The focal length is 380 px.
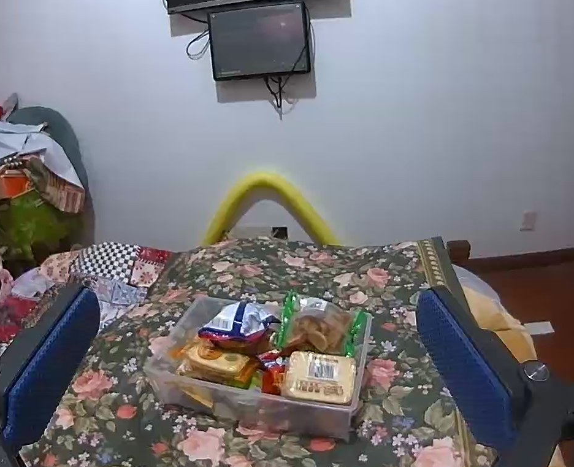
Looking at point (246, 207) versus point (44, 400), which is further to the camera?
point (246, 207)

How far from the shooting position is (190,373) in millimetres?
456

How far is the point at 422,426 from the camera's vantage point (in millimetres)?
384

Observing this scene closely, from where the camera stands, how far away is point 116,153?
1653mm

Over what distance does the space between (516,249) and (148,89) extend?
194.3 cm

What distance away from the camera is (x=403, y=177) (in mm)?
1577

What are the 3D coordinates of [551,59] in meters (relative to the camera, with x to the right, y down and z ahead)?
(1.227, -0.727, 1.275)

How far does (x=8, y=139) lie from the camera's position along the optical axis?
1.364m

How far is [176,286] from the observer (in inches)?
29.94

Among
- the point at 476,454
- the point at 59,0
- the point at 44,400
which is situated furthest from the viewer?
the point at 59,0

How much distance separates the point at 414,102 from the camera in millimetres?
1439

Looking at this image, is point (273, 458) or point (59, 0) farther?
point (59, 0)

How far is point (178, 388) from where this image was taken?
426 mm

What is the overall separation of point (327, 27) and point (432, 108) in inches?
21.67

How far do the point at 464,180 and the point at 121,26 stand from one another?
170.5 centimetres

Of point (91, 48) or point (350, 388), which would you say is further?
point (91, 48)

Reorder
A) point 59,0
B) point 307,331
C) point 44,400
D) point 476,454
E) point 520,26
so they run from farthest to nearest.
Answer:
1. point 59,0
2. point 520,26
3. point 307,331
4. point 476,454
5. point 44,400

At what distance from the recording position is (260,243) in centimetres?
94.3

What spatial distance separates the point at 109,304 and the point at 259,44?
1.080m

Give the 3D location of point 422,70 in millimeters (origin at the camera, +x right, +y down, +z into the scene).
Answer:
(570, -647, 1382)

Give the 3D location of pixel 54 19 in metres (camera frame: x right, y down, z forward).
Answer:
(-1.155, -1.045, 1.402)

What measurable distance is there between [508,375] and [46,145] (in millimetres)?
1803

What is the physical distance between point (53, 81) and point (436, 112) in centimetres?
183.5
